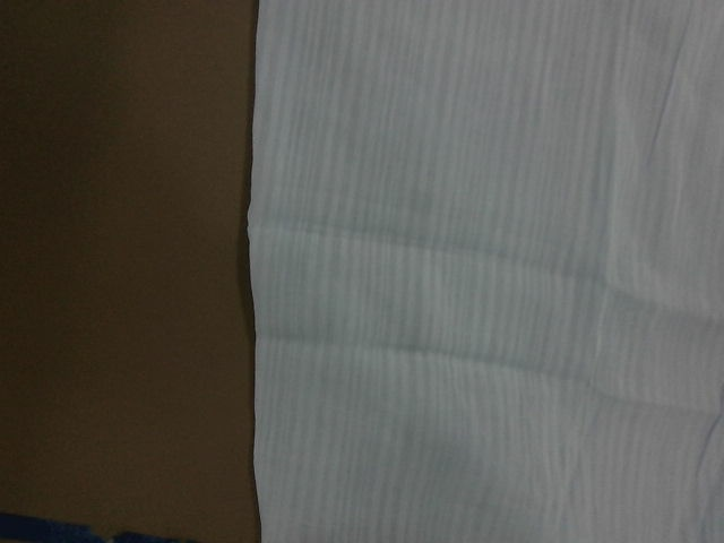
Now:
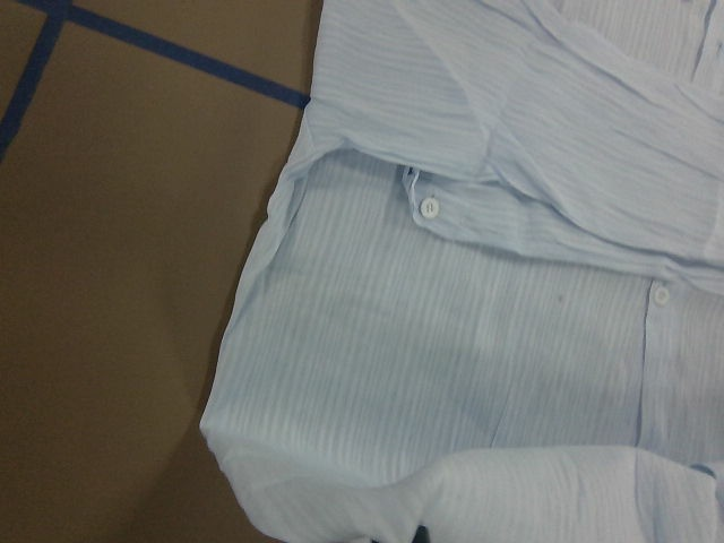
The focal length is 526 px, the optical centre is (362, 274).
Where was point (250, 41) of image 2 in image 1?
out of view
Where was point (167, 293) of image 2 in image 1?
out of view
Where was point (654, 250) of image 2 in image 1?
out of view
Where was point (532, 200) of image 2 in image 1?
out of view
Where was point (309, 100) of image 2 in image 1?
out of view
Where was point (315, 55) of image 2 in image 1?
out of view
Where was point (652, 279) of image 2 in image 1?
out of view
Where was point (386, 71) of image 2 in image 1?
out of view
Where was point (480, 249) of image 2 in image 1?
out of view
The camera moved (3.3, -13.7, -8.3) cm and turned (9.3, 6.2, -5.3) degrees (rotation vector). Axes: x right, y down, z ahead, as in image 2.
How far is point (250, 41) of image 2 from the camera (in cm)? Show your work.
In image 1: out of view, so can't triangulate
Depth ≈ 31.7 cm
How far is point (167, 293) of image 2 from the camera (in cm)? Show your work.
In image 1: out of view, so can't triangulate
Depth ≈ 29.4 cm
